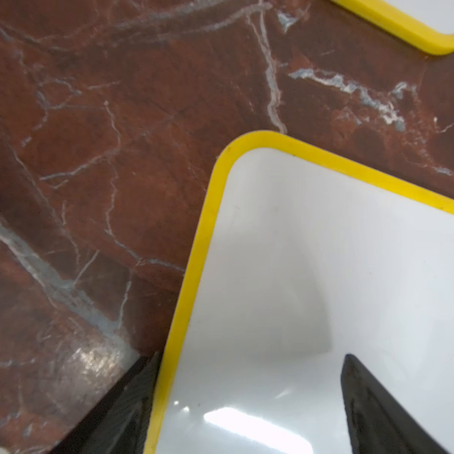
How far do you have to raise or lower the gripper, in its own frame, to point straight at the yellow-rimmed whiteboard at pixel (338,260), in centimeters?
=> Move the gripper 2.8 centimeters up.
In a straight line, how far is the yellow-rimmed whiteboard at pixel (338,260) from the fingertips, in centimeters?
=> That's about 5.5 centimeters.
